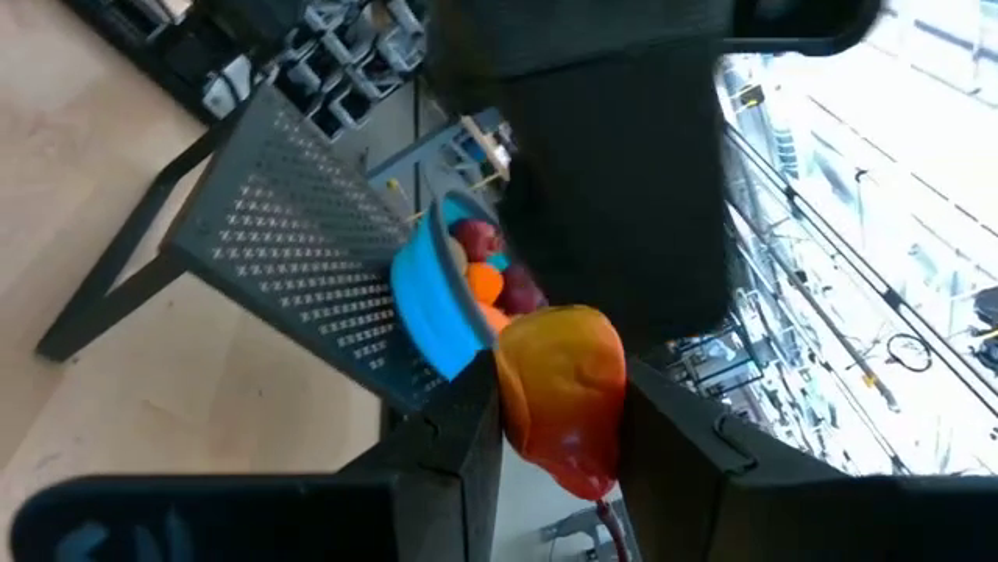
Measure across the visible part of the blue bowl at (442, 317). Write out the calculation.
Physical size ≈ 16.0 cm
Edge pixels: (439, 371), (446, 194)
Size in the image = sqrt((446 - 439)^2 + (371 - 194)^2) = 177 px
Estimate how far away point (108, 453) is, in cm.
30.7
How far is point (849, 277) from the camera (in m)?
4.05
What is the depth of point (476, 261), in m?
0.47
